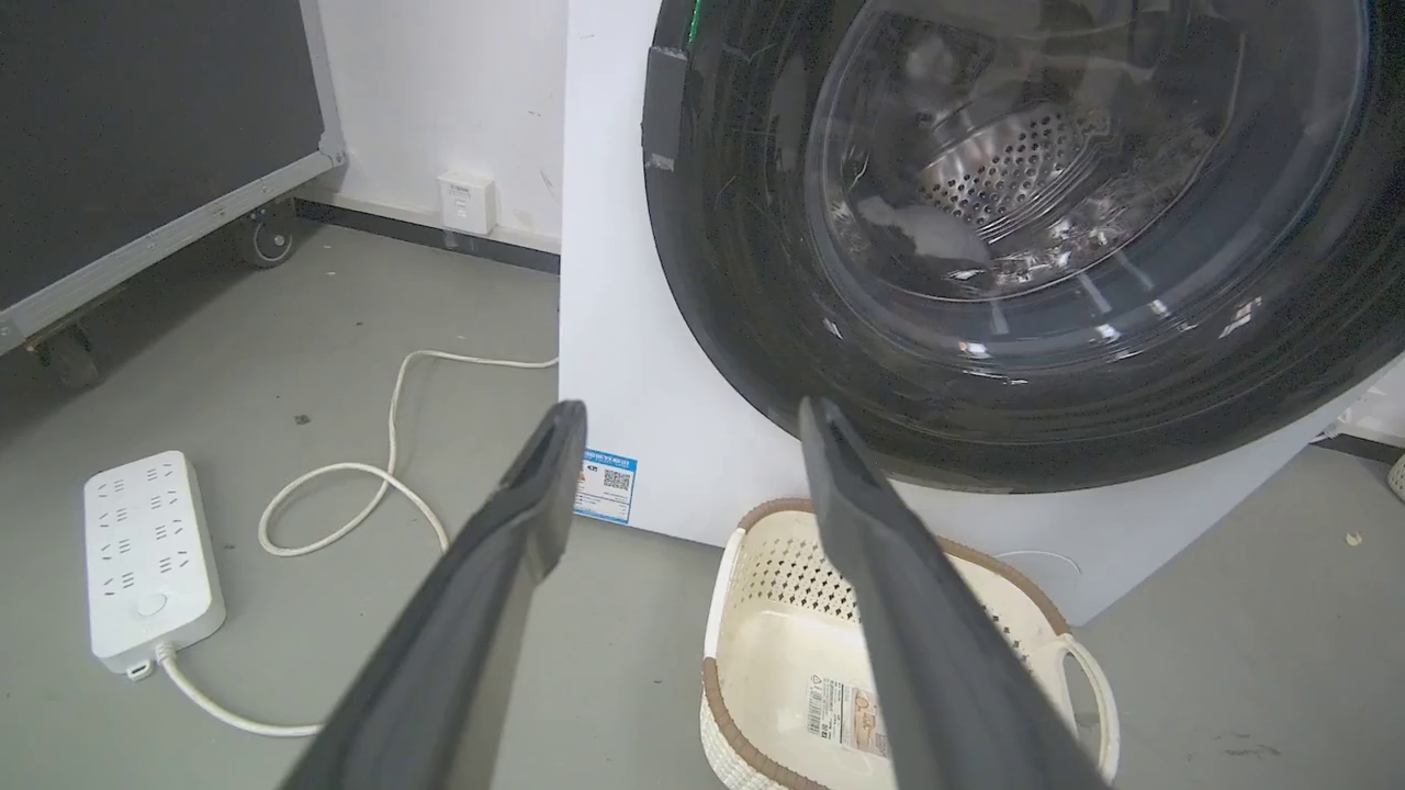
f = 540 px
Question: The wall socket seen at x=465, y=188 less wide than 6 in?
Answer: Yes

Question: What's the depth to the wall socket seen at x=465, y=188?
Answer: Roughly 95.9 cm

